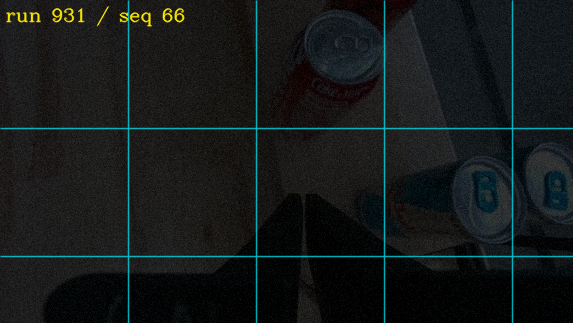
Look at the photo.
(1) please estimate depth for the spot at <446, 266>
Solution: 36.6 centimetres
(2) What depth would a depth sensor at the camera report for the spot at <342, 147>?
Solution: 31.9 centimetres
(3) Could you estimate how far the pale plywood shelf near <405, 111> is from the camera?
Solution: 34.4 centimetres
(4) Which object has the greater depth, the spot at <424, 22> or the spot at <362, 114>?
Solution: The spot at <424, 22>
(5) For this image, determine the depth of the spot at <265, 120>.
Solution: 35.3 centimetres
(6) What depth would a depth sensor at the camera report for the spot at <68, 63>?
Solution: 31.9 centimetres
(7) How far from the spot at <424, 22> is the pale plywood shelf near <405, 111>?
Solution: 144.0 centimetres
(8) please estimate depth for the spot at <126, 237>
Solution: 29.9 centimetres
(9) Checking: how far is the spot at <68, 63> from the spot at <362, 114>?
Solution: 31.9 centimetres
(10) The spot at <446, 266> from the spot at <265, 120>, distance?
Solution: 27.2 centimetres
